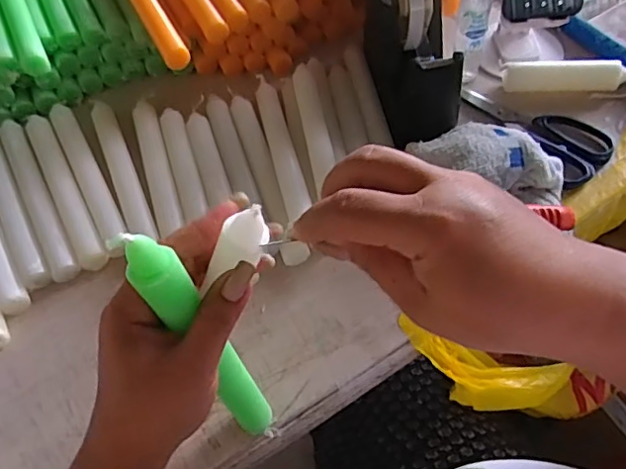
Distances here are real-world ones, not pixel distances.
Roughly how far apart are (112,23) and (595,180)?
491 mm

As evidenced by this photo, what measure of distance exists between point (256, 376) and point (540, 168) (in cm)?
27.8

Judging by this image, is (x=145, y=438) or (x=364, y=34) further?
(x=364, y=34)

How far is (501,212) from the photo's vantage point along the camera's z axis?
219 millimetres

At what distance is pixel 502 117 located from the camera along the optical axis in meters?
0.529

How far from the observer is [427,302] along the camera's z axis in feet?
0.736

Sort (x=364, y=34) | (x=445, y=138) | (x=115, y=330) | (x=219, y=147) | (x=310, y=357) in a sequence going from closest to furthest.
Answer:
1. (x=115, y=330)
2. (x=310, y=357)
3. (x=445, y=138)
4. (x=219, y=147)
5. (x=364, y=34)

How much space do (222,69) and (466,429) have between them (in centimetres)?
43.4

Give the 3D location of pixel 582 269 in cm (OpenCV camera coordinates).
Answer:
(10.9, 1.4, 22.0)

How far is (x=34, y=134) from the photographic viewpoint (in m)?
0.546

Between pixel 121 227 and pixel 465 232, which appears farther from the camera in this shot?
pixel 121 227

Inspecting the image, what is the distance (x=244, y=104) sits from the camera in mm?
550

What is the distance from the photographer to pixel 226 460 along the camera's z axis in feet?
1.262

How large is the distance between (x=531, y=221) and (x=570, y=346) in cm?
5.4

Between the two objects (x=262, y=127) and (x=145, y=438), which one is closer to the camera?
(x=145, y=438)

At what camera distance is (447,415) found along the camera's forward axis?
519mm

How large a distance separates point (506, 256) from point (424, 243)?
3.1cm

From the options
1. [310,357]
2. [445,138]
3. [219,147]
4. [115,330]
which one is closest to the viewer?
[115,330]

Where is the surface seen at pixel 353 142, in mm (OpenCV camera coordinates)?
(38, -84, 504)

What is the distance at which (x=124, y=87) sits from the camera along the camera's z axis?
586 millimetres

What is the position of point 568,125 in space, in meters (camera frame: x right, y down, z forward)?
(0.243, -0.104, 0.515)

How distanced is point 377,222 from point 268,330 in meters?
0.227

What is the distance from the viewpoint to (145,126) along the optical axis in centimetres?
54.1
